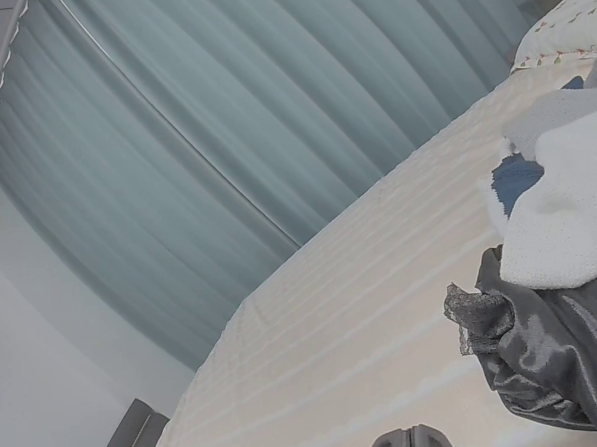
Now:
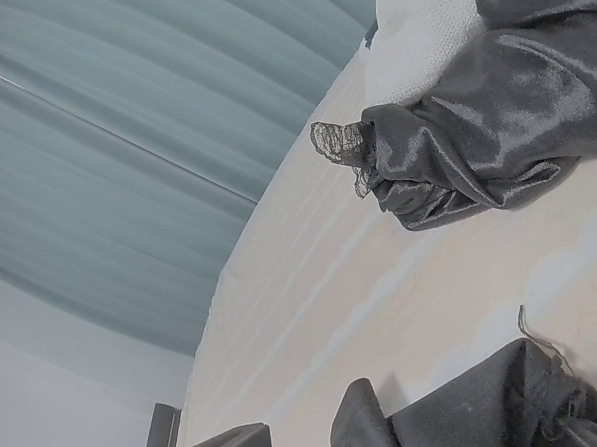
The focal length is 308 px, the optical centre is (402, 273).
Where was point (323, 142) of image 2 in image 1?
[448, 301]
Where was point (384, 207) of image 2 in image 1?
[493, 380]
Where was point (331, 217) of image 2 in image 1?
[404, 334]
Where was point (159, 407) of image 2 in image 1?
[137, 403]
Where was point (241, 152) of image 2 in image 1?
[297, 194]
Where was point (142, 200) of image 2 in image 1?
[190, 207]
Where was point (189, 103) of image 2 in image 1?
[262, 133]
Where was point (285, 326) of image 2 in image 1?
[331, 429]
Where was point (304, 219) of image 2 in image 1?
[365, 311]
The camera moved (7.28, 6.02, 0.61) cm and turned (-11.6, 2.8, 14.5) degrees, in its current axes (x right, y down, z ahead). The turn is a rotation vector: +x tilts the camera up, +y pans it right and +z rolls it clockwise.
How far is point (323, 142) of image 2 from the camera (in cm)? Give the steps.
Match in image 1: (448, 301)
Lens distortion: too large to triangulate
Estimated depth ≈ 18.6 cm
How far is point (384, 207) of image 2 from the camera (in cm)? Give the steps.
Match in image 1: (493, 380)
Lens distortion: too large to triangulate
Estimated depth ≈ 19.5 cm
